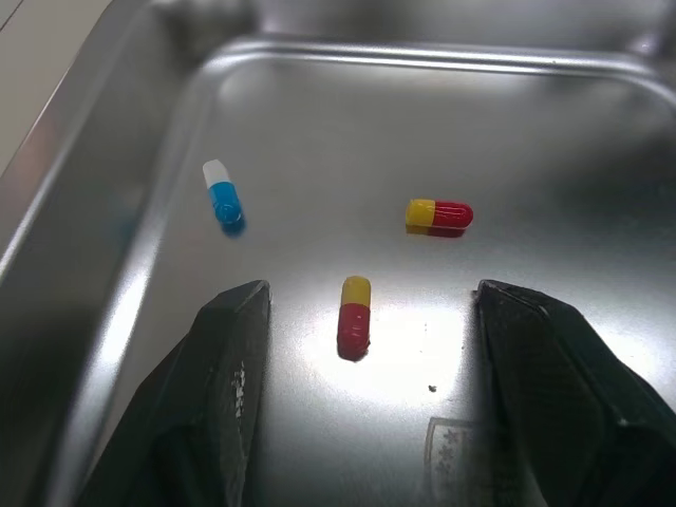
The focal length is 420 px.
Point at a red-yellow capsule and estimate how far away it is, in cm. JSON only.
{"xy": [355, 300], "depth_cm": 9.7}
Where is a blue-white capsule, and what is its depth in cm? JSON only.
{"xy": [226, 205], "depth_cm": 11.0}
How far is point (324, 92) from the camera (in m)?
0.140
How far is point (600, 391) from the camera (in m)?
0.060
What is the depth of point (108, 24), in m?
0.120
